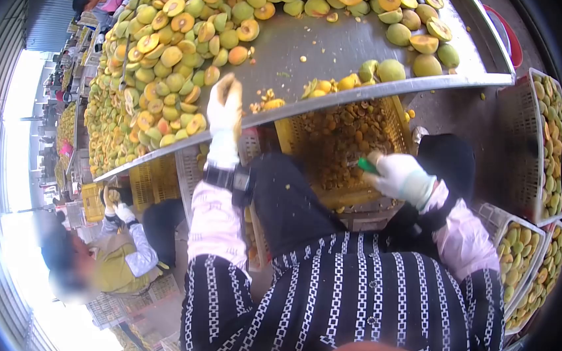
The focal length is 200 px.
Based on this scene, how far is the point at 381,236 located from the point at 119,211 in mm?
1106

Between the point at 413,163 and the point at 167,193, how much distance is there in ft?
4.13

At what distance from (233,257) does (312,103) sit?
295 millimetres

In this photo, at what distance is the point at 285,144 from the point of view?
0.58m

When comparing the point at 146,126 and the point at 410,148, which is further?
the point at 146,126

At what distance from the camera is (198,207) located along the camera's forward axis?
0.32 meters

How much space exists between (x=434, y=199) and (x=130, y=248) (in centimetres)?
112.4

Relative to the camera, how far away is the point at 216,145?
34.2 cm

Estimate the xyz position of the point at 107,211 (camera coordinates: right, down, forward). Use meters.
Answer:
(-0.964, 0.209, 0.806)

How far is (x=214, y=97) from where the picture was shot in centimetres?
33.8

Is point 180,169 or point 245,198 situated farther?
point 180,169

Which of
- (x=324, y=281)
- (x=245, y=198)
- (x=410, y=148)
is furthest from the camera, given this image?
(x=410, y=148)

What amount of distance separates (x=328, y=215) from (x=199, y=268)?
30.9 centimetres

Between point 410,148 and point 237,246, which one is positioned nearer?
point 237,246

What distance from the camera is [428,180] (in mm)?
258

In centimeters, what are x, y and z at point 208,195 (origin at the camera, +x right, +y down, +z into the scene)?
(-12.0, 3.4, 31.9)

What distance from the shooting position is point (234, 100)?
0.33 meters

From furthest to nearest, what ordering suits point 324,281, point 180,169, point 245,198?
point 180,169
point 245,198
point 324,281

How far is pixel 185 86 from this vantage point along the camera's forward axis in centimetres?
49.4

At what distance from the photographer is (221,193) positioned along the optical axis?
0.32m

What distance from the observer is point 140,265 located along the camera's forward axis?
669 mm

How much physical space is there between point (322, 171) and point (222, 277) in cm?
62.3

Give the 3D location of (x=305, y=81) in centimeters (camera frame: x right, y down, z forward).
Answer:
(5.5, -20.2, 40.3)
